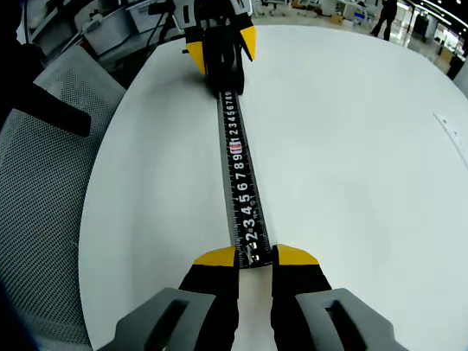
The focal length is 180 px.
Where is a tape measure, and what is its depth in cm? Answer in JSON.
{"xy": [246, 213], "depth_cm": 13.2}
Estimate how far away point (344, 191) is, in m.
0.151
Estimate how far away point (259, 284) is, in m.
0.110
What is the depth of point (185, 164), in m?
0.171
